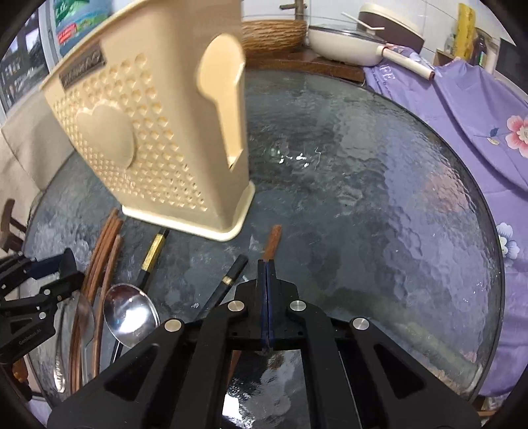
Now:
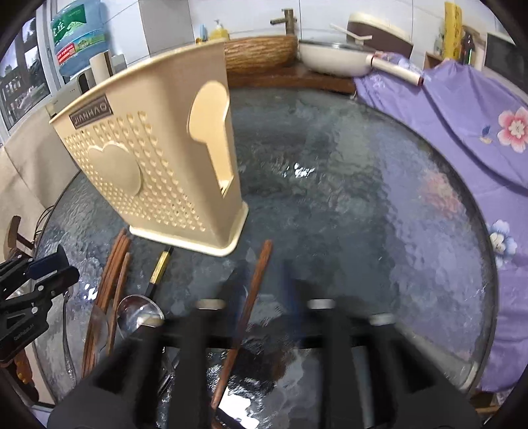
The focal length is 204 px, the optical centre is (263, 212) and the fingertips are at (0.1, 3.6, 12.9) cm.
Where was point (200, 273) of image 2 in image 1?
[199, 259]
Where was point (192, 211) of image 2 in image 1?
[193, 186]
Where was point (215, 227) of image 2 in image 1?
[219, 207]
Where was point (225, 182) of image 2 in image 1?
[232, 158]
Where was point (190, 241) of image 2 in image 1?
[188, 223]
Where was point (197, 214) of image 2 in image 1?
[198, 190]
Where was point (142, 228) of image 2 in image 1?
[135, 208]
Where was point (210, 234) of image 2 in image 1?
[212, 215]
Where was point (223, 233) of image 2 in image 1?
[226, 214]
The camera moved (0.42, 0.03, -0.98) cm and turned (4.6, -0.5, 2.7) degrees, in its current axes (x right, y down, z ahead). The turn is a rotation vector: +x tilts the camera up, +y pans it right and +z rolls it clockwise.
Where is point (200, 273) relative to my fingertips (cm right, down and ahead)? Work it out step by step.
Match in image 1: (199, 259)
Lens distortion: small
Without the rotation = (199, 259) rotated by (-4.6, 0.5, -2.7) degrees = (202, 279)
Parallax in y = 279 - 273 = 6 px, too small to triangulate
Depth ~ 16.6 cm
Right of the camera ~ -5.5 cm
Down from the camera ~ 5.3 cm
Offset = (right, down, depth) - fingertips = (-5.5, 5.3, 16.6) - (0.1, 3.6, 12.9) = (-5.6, 1.7, 3.7) cm
Would closing now pinch that exact spot? no
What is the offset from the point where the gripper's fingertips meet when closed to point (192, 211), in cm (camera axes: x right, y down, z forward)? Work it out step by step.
Match in image 1: (193, 186)
Lens distortion: small
Without the rotation = (193, 186) rotated by (-4.6, 0.5, -2.7) degrees = (195, 206)
Parallax in y = 206 - 211 = -5 px, too small to triangulate
Depth ~ 13.4 cm
Right of the camera ~ -4.9 cm
Down from the camera ~ -0.1 cm
Offset = (right, down, depth) - fingertips = (-4.9, -0.1, 13.4) - (0.1, 3.6, 12.9) = (-5.0, -3.7, 0.5) cm
Would closing now pinch that exact spot? no
